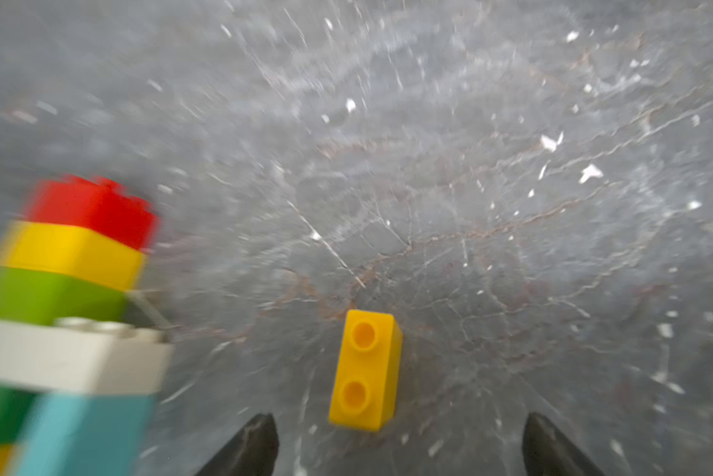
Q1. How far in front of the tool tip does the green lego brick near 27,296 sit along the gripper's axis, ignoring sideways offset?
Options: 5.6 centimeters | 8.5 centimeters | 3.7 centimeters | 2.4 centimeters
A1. 3.7 centimeters

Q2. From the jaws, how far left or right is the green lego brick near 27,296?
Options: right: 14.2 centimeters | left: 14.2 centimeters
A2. left: 14.2 centimeters

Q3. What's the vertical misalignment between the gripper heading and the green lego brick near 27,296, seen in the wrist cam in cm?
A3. Up: 1.7 centimeters.

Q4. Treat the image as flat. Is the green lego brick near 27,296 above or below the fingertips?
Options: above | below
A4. above

